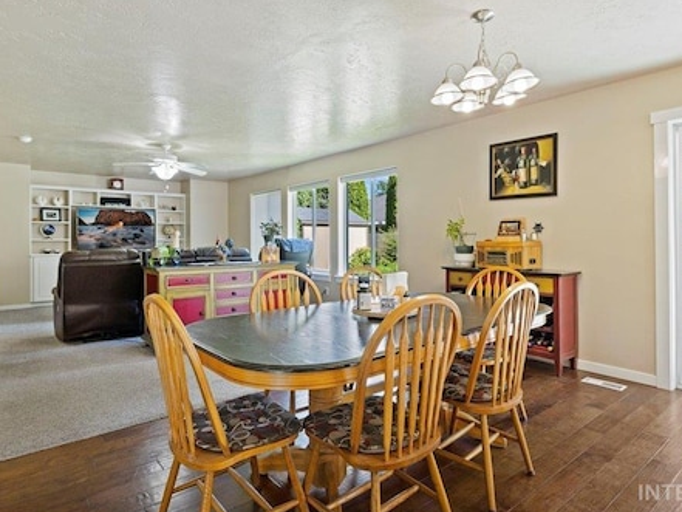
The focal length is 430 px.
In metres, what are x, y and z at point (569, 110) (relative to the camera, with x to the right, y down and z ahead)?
(2.01, -1.28, 3.84)

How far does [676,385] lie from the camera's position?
3.38m

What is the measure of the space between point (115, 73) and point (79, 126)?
1.90 m

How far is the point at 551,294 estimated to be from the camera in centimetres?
372

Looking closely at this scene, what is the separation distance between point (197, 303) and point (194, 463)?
3205 mm

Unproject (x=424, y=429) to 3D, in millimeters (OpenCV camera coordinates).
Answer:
(300, 623, 1584)

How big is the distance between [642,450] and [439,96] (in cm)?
222

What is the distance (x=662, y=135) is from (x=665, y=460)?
92.3 inches

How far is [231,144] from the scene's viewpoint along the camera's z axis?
5.74 meters

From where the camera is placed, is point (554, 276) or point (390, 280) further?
point (554, 276)

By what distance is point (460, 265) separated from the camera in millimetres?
4473

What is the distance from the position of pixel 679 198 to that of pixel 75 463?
4.40 meters

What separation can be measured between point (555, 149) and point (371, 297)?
8.53 ft

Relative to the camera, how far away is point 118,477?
213cm

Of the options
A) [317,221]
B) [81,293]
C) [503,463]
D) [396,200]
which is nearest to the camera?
[503,463]

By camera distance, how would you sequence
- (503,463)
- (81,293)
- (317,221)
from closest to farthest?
(503,463) → (81,293) → (317,221)

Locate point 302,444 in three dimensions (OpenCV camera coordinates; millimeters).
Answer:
(-219, 1055, 2450)

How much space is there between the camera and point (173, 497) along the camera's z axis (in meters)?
1.96

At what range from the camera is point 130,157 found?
6.52 metres

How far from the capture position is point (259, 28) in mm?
2596

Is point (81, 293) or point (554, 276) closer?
point (554, 276)

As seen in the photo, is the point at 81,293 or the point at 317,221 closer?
the point at 81,293

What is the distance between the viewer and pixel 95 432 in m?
2.61
